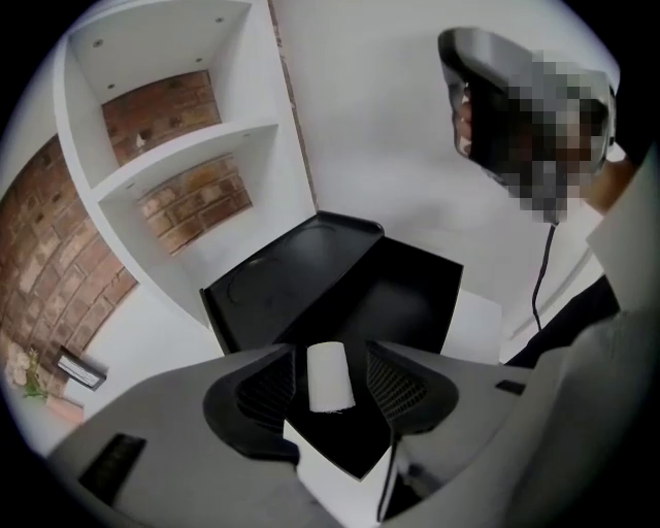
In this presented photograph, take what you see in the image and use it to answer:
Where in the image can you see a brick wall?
(51, 249)

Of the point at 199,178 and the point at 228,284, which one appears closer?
the point at 228,284

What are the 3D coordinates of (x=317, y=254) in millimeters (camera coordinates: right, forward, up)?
(-19, 209, 13)

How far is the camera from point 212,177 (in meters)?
0.359

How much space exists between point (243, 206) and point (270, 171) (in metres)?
0.238

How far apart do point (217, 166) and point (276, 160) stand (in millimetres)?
274

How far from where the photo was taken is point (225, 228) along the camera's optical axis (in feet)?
1.223

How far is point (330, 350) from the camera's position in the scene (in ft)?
0.436

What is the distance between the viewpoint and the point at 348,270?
0.589 ft

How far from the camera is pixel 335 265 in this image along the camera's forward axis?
0.188m

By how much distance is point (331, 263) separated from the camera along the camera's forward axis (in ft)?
0.629

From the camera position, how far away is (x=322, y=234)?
0.788 ft

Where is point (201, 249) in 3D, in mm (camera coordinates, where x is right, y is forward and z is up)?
(-342, 341, 39)

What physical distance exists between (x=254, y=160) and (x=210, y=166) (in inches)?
7.69

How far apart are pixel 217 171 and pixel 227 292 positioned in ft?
1.357

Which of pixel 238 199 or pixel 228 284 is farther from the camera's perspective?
pixel 238 199

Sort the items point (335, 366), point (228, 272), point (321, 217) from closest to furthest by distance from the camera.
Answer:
point (335, 366), point (228, 272), point (321, 217)

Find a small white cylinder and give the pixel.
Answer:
(331, 376)

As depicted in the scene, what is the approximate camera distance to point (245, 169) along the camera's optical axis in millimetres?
332
